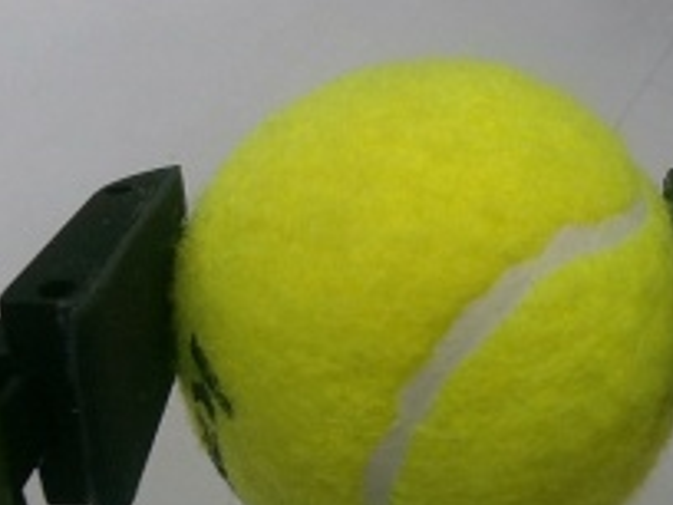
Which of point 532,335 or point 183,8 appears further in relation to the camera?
point 183,8

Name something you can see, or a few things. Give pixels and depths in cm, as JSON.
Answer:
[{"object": "tennis ball", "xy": [437, 318], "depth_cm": 7.1}]

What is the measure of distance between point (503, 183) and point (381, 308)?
0.018 m

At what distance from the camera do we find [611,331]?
0.242 feet

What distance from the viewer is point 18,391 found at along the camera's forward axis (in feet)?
0.250

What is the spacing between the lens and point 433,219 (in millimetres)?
73

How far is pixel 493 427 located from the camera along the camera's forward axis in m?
0.072

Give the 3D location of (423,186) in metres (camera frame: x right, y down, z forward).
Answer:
(0.009, -0.007, 0.075)

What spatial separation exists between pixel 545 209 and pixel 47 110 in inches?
8.91

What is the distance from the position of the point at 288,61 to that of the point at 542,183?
205 millimetres

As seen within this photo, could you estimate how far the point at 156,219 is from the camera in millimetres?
97

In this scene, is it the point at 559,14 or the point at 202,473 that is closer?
the point at 202,473

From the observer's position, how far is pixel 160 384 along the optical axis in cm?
9.6

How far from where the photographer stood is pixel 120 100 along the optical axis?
0.852ft

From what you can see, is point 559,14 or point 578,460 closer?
point 578,460

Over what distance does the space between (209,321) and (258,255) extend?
0.011 metres

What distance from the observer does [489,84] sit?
0.279ft

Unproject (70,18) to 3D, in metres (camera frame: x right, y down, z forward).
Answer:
(-0.102, -0.090, 0.286)
